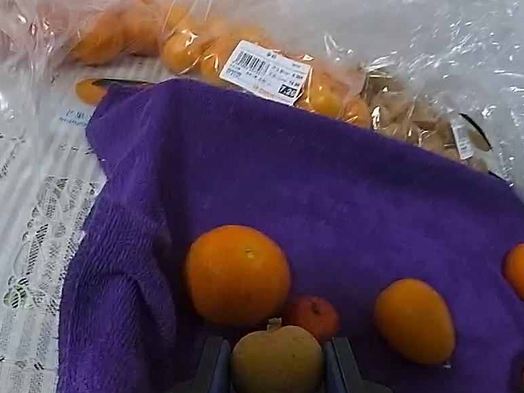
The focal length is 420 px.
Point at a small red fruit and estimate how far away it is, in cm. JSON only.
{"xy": [315, 316], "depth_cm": 15.7}
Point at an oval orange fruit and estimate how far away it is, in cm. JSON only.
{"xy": [416, 319], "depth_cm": 16.7}
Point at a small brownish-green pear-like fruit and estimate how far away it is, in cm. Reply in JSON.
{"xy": [275, 366], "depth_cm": 11.3}
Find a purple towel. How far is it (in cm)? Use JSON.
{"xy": [315, 193], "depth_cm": 24.0}
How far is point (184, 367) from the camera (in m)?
0.139
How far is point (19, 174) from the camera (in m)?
0.173
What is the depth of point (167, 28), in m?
0.277
